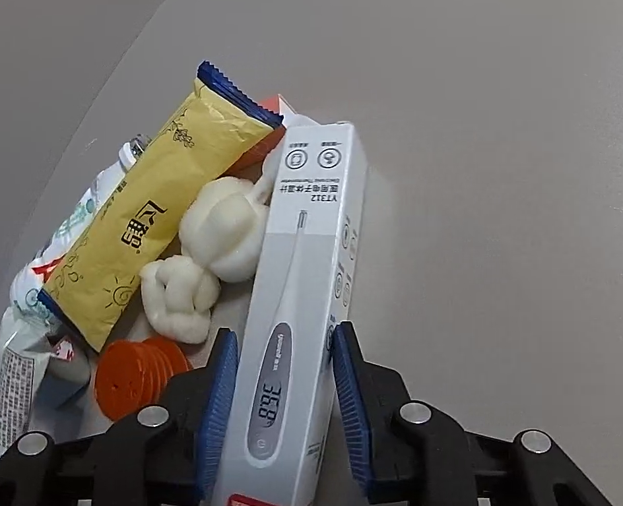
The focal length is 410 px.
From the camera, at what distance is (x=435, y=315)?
0.424ft

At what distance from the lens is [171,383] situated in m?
0.09

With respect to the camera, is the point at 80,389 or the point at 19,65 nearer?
the point at 80,389

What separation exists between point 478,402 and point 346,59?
0.17 m

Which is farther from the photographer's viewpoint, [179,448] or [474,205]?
[474,205]

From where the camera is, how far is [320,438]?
0.12 m

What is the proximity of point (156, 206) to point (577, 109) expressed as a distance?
0.577 ft

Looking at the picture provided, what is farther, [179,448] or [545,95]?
[545,95]

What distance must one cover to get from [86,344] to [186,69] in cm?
20.5

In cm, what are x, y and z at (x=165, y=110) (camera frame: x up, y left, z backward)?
(10.1, 10.3, -26.1)

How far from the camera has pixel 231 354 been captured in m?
0.11

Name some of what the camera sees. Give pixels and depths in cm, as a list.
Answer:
- white thermometer box (295,321): 12.1 cm
- grey table (548,123): 12.9 cm

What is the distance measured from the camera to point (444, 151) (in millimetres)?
148

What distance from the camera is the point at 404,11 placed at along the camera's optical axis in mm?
184

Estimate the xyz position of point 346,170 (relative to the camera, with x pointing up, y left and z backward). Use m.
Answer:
(0.028, -0.012, -0.134)

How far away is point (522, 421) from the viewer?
104 millimetres

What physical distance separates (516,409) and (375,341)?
5.4 cm

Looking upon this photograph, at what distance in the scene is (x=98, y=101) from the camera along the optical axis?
0.34 m
